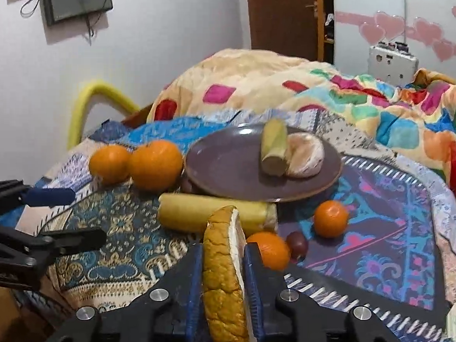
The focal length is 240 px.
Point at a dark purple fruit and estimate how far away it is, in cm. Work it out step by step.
Pixel: (297, 243)
Edges: (293, 231), (302, 259)
Size in the image = √((302 - 293)² + (259 - 231)²) = 29 px
Physical size ≈ 2.5 cm
Depth = focal length × physical size / size in the image = 240 × 2.5 / 29 = 20.7 cm
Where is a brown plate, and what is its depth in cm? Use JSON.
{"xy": [222, 163], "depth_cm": 31.1}
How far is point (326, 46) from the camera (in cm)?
163.2
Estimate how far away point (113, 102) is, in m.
1.307
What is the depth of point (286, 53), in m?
2.301
